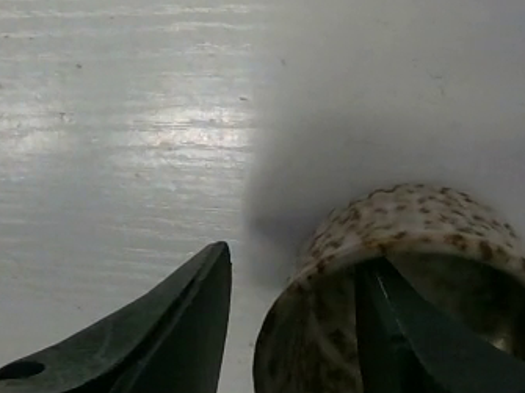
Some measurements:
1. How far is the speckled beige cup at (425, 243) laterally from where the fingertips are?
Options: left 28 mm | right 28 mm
right 28 mm
